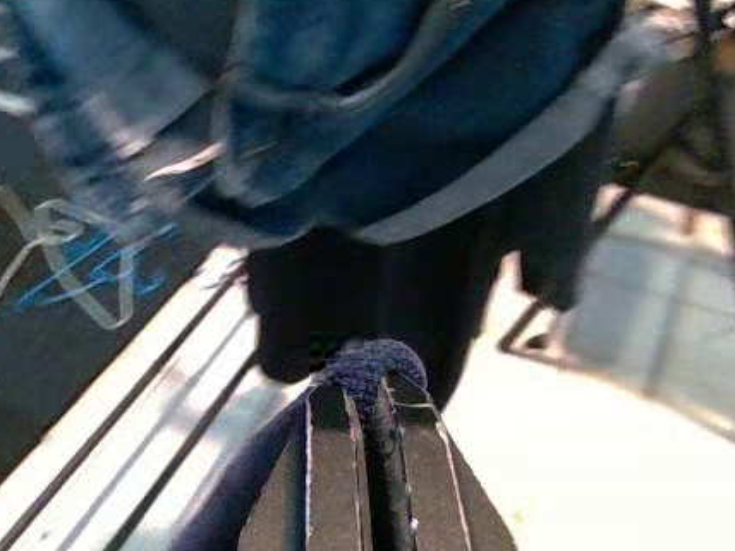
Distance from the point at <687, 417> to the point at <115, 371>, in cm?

86.5

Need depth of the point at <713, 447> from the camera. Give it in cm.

100.7

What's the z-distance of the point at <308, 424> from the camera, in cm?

8.5

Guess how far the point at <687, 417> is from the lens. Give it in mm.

1042

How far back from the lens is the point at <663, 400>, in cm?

106.0

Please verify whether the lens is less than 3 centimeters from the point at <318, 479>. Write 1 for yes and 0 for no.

0

